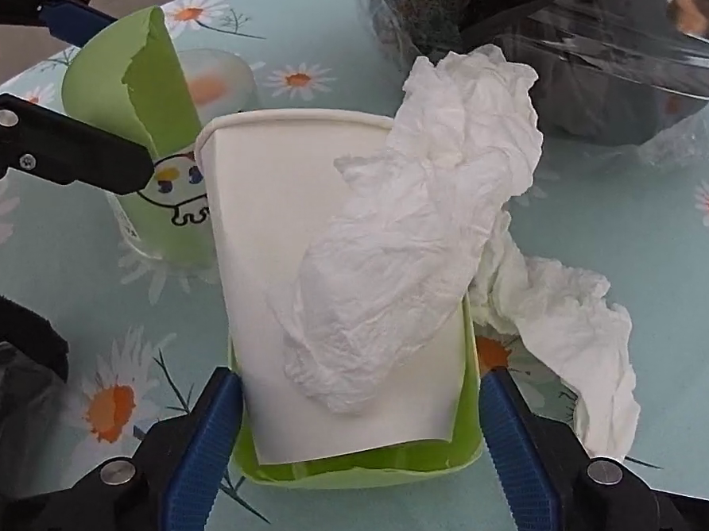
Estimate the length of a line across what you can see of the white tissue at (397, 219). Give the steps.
True size ≈ 3.2 cm
Edges: (350, 191), (478, 267)
Size in the image = √((478 − 350)² + (267 − 191)²) = 149 px
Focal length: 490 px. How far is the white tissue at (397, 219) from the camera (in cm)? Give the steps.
Distance from the camera = focal length × true size ÷ size in the image = 490 × 3.2 ÷ 149 = 10.5 cm
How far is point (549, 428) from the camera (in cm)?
8.8
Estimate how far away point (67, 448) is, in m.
0.147
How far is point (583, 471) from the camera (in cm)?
7.3
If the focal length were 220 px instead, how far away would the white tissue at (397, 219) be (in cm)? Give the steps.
Distance from the camera = focal length × true size ÷ size in the image = 220 × 3.2 ÷ 149 = 4.7 cm
